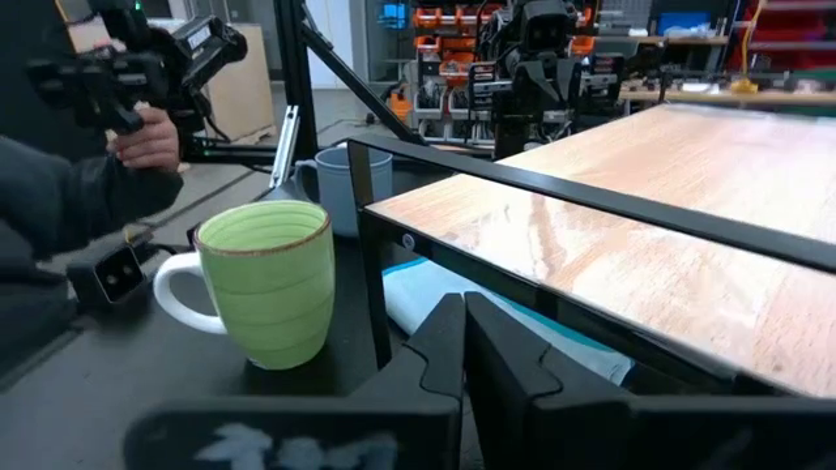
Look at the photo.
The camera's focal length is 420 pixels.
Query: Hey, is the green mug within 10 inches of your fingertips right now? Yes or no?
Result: yes
